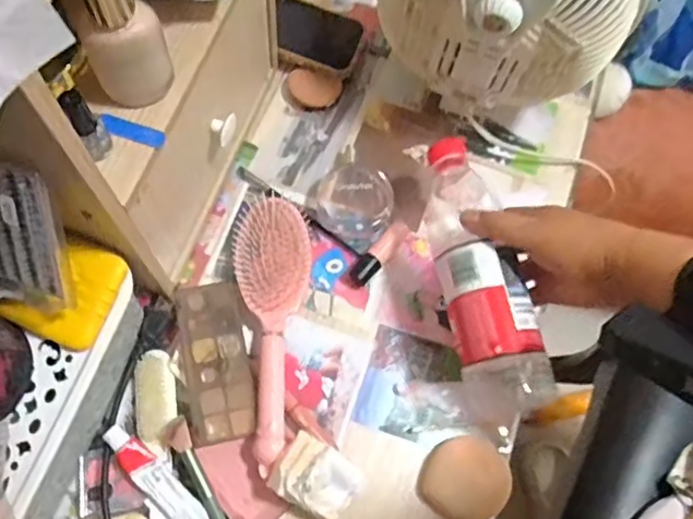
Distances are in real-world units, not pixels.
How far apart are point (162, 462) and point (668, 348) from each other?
35.5 centimetres

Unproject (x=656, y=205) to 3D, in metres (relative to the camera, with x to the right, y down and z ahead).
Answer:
(0.406, -0.071, 0.844)

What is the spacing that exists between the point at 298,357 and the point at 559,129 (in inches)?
13.06

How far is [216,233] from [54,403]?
0.671 ft

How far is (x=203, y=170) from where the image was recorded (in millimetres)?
509

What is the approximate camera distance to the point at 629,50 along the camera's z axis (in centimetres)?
76.6

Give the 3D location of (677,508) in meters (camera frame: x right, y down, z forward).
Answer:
(0.361, 0.273, 0.703)

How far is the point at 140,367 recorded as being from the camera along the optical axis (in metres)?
0.500

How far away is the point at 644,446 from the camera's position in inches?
30.35

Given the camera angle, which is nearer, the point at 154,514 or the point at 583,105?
the point at 154,514

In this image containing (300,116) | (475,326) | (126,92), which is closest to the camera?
(126,92)

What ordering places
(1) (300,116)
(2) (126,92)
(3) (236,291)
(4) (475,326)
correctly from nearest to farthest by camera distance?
(2) (126,92), (4) (475,326), (3) (236,291), (1) (300,116)

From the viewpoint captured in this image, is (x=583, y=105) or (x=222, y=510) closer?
(x=222, y=510)

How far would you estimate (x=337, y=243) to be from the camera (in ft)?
1.829

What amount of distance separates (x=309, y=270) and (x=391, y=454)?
0.547ft

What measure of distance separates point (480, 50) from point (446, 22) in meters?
0.035

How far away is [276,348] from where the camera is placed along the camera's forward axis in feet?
1.629

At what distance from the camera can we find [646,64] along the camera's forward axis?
808mm

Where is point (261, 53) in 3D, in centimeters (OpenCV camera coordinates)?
(-7.6, -18.3, 54.7)

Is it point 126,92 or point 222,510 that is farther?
point 222,510

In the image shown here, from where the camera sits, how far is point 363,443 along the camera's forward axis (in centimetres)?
50.9

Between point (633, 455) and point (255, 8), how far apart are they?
66.6 cm

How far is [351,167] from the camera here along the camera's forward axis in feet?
1.855
